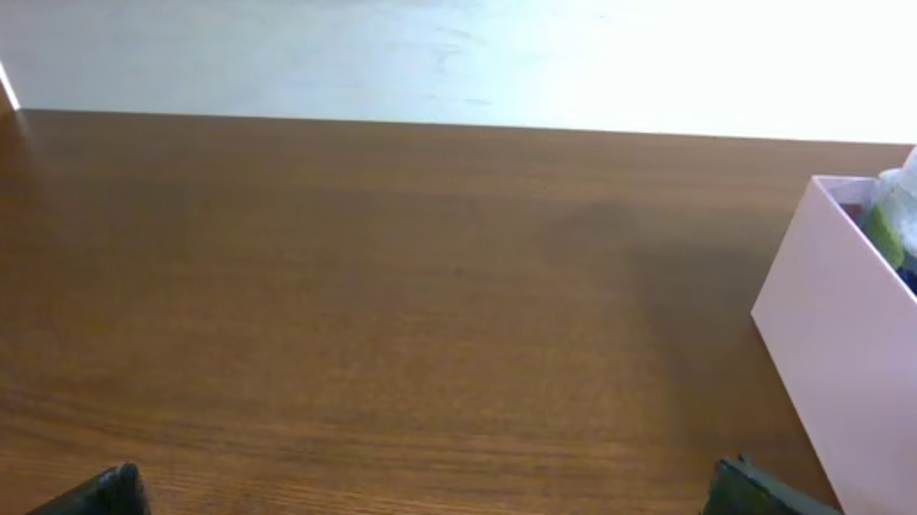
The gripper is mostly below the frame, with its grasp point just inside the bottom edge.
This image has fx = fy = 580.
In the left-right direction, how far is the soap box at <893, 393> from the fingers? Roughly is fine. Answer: Right 7 in
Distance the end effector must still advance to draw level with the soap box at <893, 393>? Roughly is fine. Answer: Around 4 in
